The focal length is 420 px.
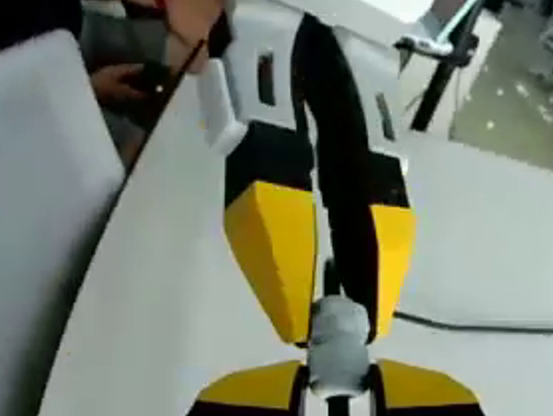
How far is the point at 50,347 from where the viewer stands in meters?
0.297

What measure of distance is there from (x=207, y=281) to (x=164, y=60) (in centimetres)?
74.3

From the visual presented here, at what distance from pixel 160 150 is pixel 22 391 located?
0.296 meters

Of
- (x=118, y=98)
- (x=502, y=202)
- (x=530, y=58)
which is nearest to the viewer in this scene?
(x=502, y=202)

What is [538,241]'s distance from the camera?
507mm

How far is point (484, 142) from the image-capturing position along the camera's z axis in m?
2.423

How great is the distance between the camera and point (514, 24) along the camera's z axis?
4.194 meters

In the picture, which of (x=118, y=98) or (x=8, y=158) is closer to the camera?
(x=8, y=158)

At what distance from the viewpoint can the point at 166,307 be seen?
32.7 cm

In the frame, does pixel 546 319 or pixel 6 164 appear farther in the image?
pixel 546 319

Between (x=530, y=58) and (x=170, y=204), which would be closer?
(x=170, y=204)

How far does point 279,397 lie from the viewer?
3.60 inches

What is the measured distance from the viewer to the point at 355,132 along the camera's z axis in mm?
160

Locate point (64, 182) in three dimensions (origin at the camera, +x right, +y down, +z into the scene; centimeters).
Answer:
(-18.6, -1.8, 33.7)

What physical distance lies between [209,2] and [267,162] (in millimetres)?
108

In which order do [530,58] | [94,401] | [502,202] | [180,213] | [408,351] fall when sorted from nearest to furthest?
1. [94,401]
2. [408,351]
3. [180,213]
4. [502,202]
5. [530,58]

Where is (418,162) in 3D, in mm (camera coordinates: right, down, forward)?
(200, -63, 571)

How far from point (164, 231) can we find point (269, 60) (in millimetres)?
265

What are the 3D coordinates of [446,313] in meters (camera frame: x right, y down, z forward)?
(0.165, 0.108, 0.387)

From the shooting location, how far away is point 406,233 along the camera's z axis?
0.484 ft

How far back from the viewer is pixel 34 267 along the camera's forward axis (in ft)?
0.979

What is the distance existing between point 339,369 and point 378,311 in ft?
0.099
